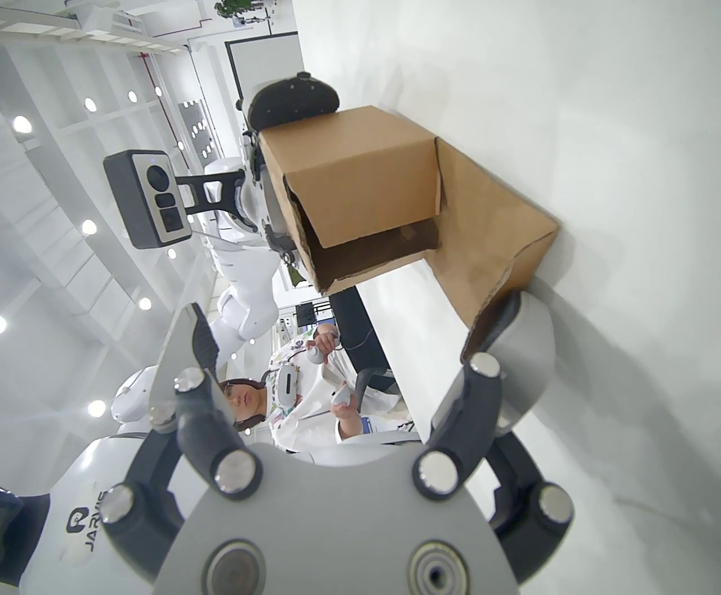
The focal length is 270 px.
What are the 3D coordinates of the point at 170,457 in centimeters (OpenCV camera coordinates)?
(-5.2, 5.0, 7.2)

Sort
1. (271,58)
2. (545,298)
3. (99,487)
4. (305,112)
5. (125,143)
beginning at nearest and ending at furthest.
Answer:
1. (545,298)
2. (305,112)
3. (99,487)
4. (271,58)
5. (125,143)

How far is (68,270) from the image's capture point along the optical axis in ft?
11.946

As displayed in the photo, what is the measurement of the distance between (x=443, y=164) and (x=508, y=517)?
13.4cm

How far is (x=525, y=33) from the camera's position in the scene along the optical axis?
70 millimetres

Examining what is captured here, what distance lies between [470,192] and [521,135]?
1.21 inches

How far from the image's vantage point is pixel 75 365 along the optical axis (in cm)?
349.7

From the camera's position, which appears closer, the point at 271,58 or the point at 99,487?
the point at 99,487

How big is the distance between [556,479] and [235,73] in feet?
5.886

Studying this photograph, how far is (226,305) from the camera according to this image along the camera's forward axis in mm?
550

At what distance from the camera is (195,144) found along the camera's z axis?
20.407ft

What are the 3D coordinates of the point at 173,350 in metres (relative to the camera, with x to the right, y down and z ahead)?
(-0.061, 0.023, 0.089)

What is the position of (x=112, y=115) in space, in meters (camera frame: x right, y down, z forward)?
(-4.346, -2.996, 4.502)

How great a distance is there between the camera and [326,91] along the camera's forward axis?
6.15 inches

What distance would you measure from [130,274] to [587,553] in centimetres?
607.6

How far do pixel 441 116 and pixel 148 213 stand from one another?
0.190 meters

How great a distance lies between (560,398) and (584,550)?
0.225ft

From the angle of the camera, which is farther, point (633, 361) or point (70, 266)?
point (70, 266)

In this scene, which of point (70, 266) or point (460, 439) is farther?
point (70, 266)

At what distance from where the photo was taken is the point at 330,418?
94.1 centimetres

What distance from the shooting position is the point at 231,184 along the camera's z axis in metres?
0.258

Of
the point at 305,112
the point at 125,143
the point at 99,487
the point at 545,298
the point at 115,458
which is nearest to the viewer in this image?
the point at 545,298

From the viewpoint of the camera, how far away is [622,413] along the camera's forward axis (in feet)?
0.229
